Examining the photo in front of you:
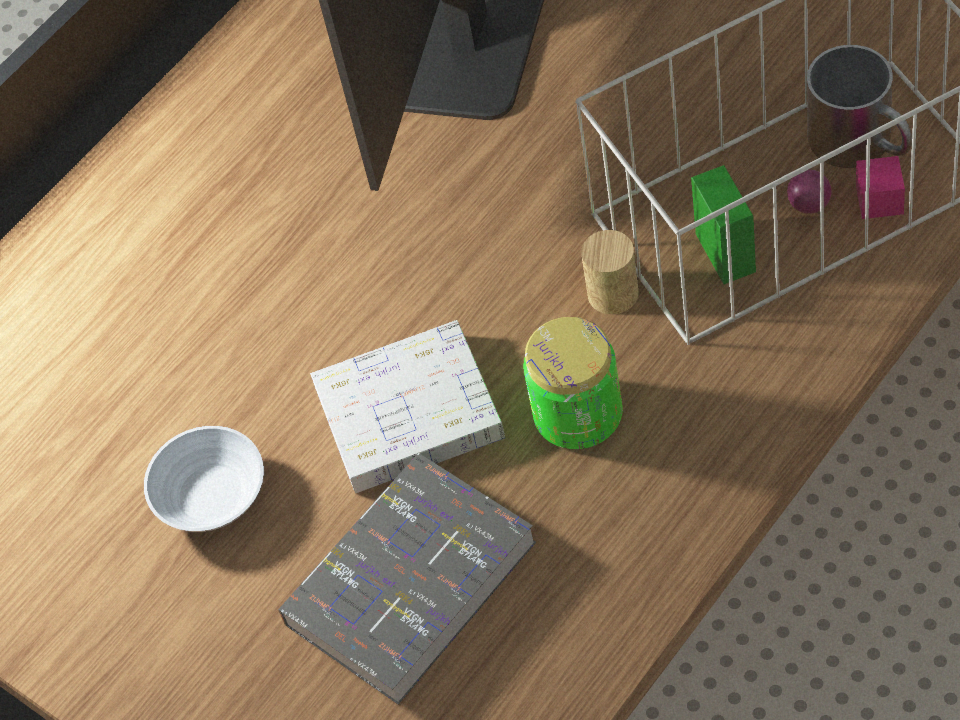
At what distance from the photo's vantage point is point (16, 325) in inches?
88.92

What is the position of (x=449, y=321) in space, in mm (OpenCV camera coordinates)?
(-30, -37, 2193)

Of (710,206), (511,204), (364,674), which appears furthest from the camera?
(511,204)

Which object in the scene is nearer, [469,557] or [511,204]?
[469,557]

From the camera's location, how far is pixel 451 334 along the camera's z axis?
2150 millimetres

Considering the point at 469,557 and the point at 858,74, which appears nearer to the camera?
the point at 469,557

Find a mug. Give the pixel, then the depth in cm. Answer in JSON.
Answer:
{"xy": [852, 88], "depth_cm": 225.3}

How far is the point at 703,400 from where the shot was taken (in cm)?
210.6

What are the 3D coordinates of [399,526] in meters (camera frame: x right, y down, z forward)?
(-0.073, 0.150, 2.036)

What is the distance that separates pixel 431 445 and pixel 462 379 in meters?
0.076

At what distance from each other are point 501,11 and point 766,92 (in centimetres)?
30.1

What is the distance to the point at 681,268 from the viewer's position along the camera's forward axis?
2040mm

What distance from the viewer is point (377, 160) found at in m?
2.165

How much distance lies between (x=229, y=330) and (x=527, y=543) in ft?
1.298

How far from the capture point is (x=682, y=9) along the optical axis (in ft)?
7.801

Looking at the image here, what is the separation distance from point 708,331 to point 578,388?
0.630 feet

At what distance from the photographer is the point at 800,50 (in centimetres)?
232.6

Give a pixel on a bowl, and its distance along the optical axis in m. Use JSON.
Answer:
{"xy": [203, 478], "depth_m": 2.124}

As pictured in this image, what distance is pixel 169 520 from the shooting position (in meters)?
2.080
